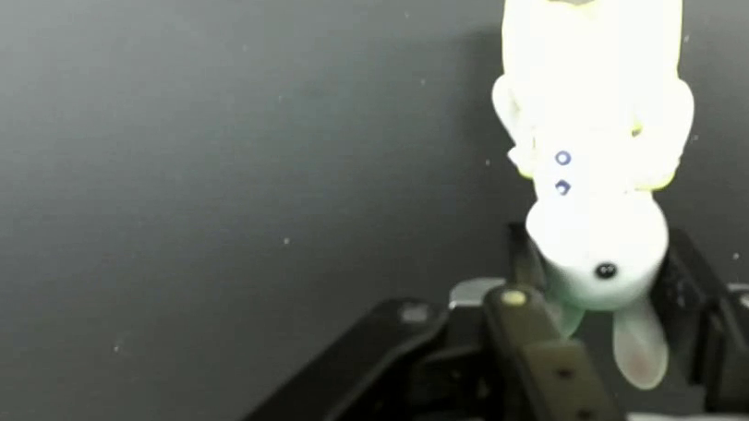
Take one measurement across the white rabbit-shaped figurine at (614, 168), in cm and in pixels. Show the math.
Real span ≈ 3.7 cm
Opposite edges: (510, 158), (673, 174)
Span in pixels = √((673 − 510)² + (174 − 158)²) = 164 px
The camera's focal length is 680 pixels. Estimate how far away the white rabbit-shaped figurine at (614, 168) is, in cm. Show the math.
Distance = focal length × real span / span in pixels = 680 × 3.7 / 164 = 15.3 cm
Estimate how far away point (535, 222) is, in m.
0.15
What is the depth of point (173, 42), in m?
0.19
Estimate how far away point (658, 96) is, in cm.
14.3
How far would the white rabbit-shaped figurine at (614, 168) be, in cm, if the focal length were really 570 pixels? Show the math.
Distance = focal length × real span / span in pixels = 570 × 3.7 / 164 = 12.9 cm
